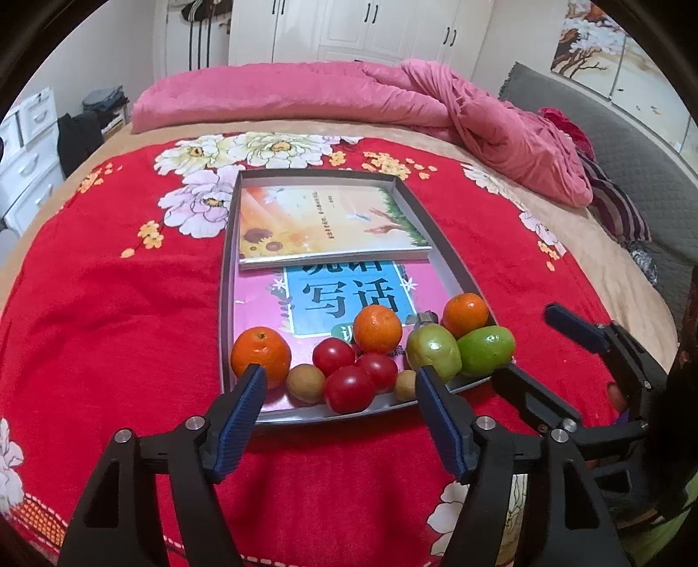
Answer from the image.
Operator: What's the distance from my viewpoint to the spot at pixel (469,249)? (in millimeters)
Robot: 317 mm.
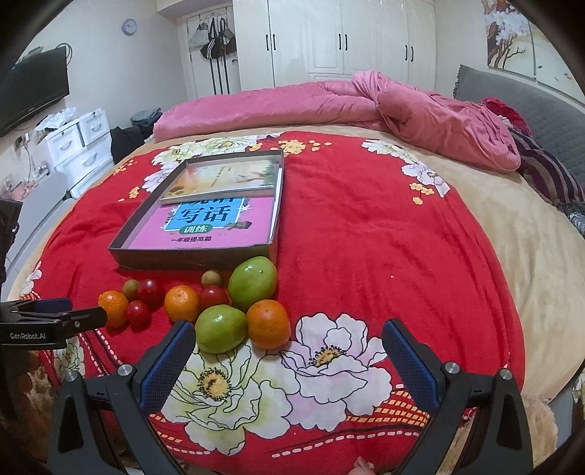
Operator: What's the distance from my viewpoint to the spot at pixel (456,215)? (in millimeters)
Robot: 265 mm.
